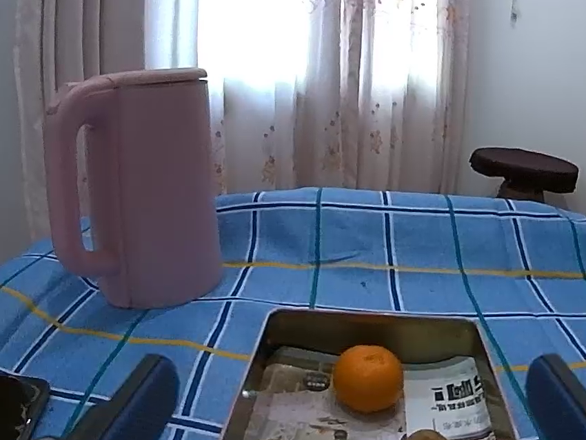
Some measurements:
[request] which is bigger, the largest orange @ (368,377) or the pink jug, in real life?
(A) the pink jug
(B) the largest orange
[reply] (A)
[request] The pink jug stays where it is. Does the largest orange @ (368,377) need to move up or down in the image to get there?
(A) up
(B) down
[reply] (A)
[request] in this photo, which way does the blue checked cloth @ (544,278) have to slide to end up at the largest orange @ (368,377): right or left?
(A) right
(B) left
[reply] (B)
[request] Compared with the pink jug, is the blue checked cloth @ (544,278) further right or left in the photo?
(A) left
(B) right
[reply] (B)
